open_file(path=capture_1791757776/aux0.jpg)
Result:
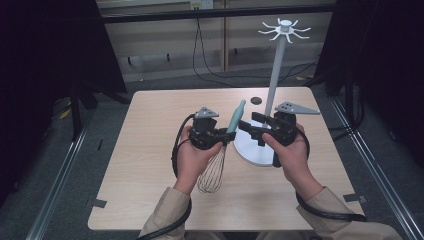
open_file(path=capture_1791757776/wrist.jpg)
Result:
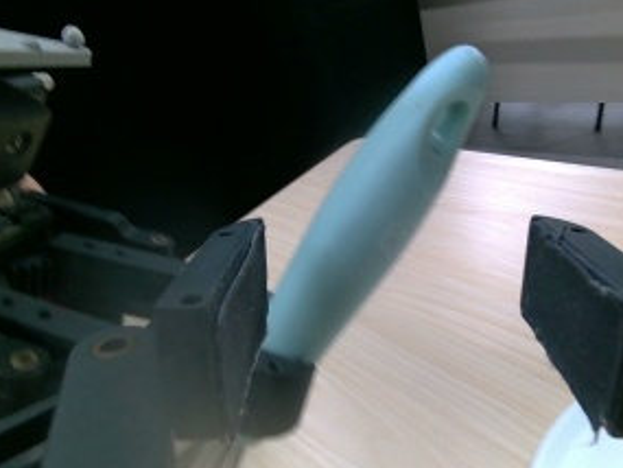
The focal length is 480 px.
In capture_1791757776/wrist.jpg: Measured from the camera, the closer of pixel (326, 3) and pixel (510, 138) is pixel (326, 3).
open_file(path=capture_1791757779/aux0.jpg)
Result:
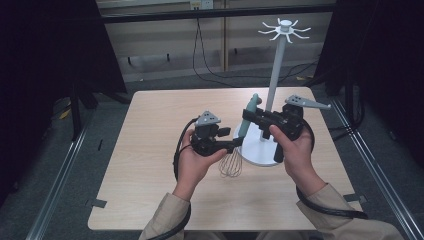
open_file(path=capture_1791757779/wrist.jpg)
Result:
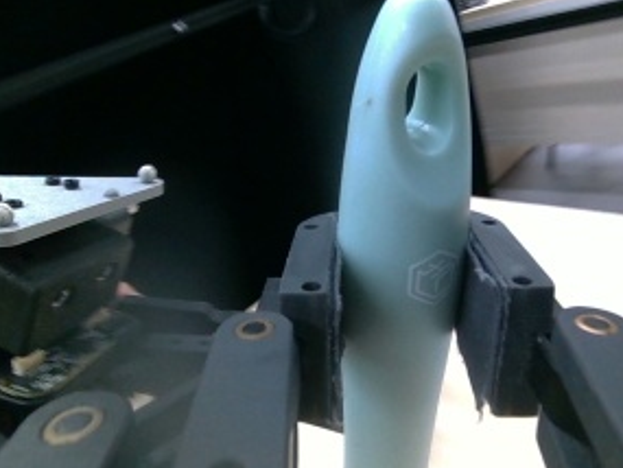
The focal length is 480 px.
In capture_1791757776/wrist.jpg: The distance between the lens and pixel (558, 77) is 1.36 m.
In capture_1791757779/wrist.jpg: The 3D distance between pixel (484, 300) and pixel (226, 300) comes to 1.54 m.
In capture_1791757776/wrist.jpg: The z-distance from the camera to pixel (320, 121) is 1.79 m.
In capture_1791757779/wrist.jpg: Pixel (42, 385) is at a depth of 0.16 m.
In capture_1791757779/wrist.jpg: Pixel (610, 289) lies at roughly 0.39 m from the camera.
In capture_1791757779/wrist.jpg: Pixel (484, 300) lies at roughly 0.08 m from the camera.
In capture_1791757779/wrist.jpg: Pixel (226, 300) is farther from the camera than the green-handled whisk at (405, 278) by 1.49 m.
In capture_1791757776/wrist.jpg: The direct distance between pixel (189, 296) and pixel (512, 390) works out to 0.29 m.
